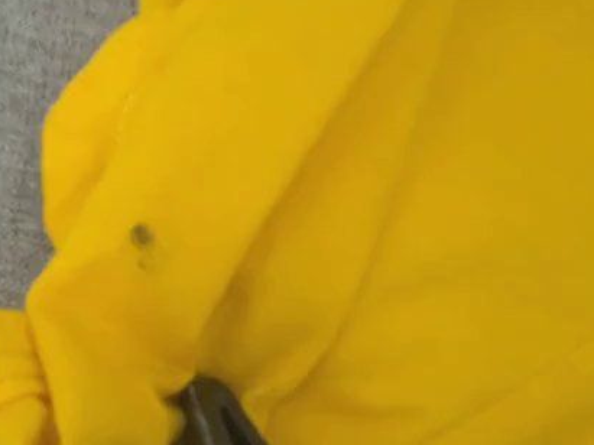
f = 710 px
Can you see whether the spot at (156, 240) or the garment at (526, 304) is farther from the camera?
the garment at (526, 304)
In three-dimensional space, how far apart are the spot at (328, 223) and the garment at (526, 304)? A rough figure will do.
3 centimetres
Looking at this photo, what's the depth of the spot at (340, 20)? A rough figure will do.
10 centimetres
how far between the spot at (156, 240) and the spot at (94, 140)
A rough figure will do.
2 centimetres
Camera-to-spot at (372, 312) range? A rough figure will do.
10 centimetres
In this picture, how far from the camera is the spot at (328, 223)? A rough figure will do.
10 centimetres
